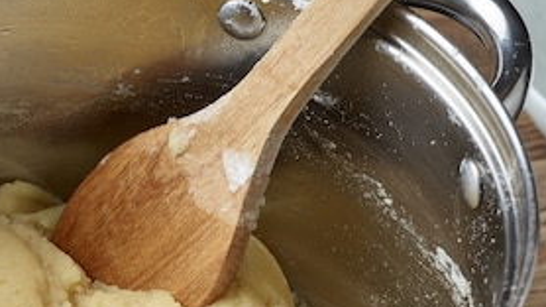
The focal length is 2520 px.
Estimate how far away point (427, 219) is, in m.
0.697
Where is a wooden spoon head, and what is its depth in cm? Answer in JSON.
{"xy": [162, 215], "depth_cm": 71.2}
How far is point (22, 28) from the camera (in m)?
0.714
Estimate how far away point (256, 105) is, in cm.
68.2
